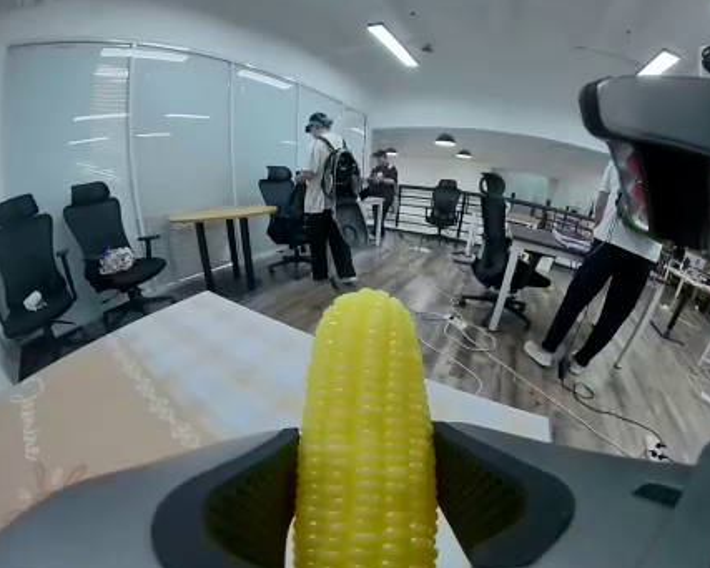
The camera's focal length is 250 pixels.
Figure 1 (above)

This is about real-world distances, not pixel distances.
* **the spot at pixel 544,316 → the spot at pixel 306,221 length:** 251 cm.
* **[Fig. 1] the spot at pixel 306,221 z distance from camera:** 238 cm.
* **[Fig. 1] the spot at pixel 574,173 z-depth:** 383 cm.
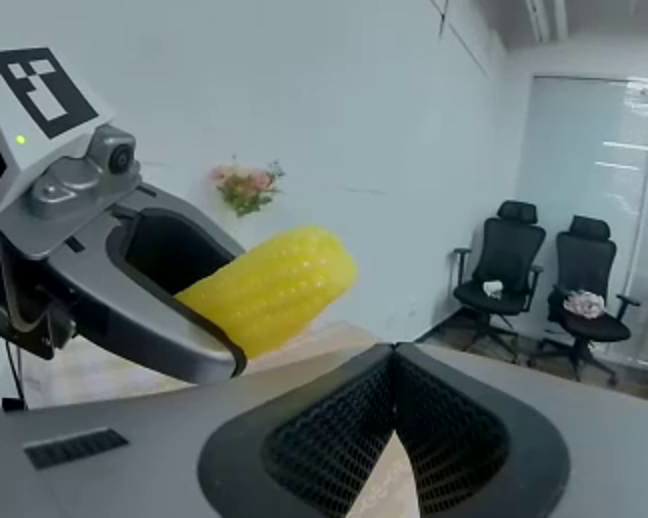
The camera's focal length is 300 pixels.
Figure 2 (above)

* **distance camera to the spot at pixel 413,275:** 176 cm.
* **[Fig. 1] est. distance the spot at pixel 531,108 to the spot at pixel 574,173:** 167 cm.
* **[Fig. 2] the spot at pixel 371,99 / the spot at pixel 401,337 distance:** 140 cm.
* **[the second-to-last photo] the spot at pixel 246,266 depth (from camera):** 228 cm.
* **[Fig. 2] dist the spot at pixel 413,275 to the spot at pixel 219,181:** 128 cm.
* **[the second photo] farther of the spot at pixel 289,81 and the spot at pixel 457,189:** The spot at pixel 457,189.
